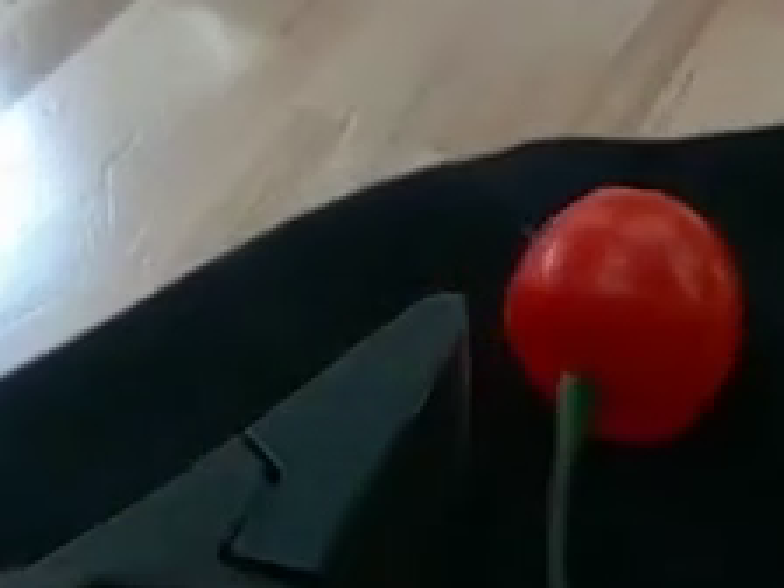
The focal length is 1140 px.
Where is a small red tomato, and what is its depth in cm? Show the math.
Location: (628, 274)
Edges: (545, 228), (713, 396)
Size in pixels = √((713 − 545)² + (396 − 228)²) = 238 px
Physical size ≈ 2.3 cm
Depth = focal length × physical size / size in pixels = 1140 × 2.3 / 238 = 11.0 cm
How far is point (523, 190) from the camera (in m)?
0.14
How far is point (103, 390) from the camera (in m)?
0.12
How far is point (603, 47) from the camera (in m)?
0.17
